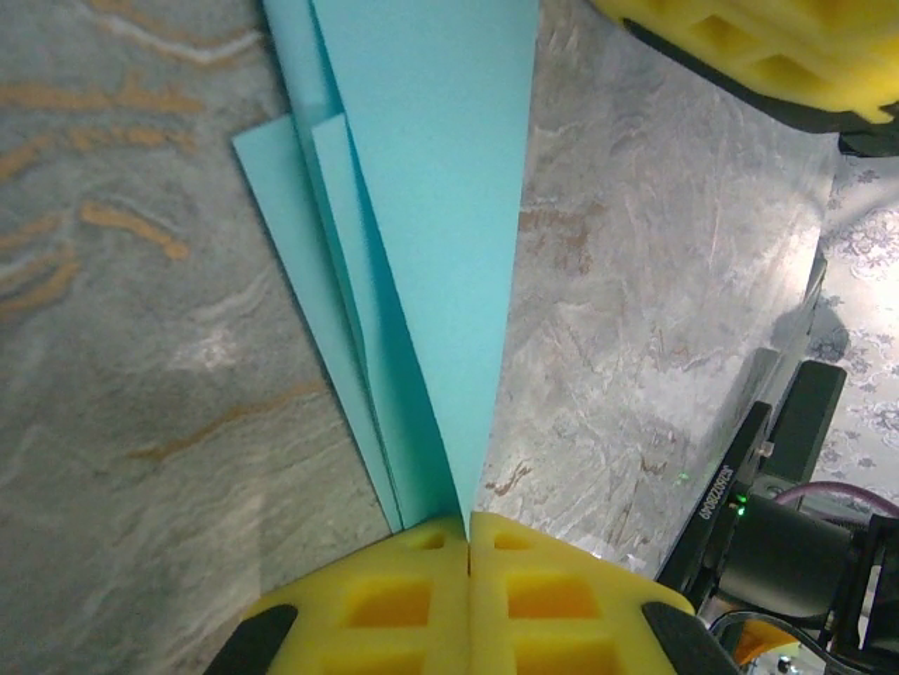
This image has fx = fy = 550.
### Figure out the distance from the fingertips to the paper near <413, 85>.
around 71 millimeters

